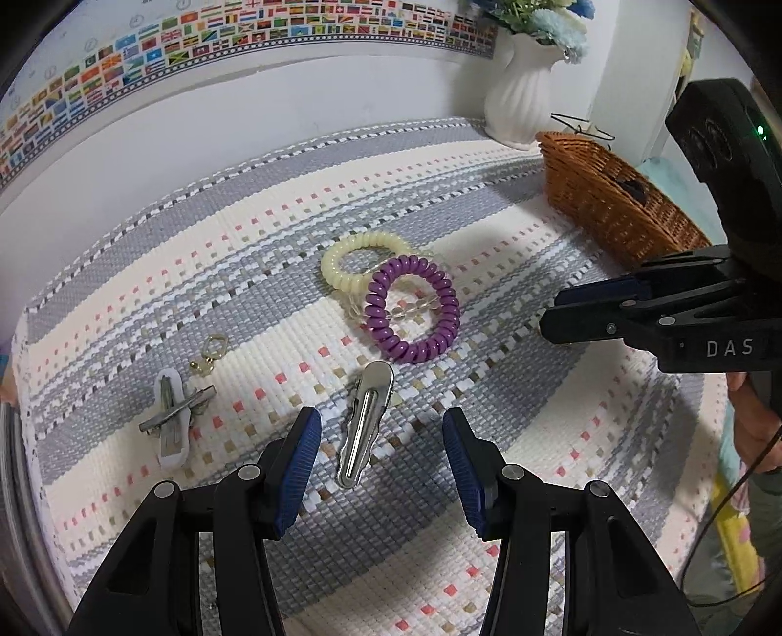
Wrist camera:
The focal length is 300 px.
Input: How much distance lies between the white vase near column 526, row 93 and the silver hair clip near column 364, row 421, point to point? [centimeters] Format: JSON
Output: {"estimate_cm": 41.2}
Input: As seen in the photo, which lies farther from the camera: the white vase near column 526, row 93 or the silver hair clip near column 364, row 421? Format: JSON
Output: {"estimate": "white vase"}
Input: Any idea how wide the silver hair clip near column 364, row 421 is? [centimeters] Format: JSON
Output: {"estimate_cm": 1.3}
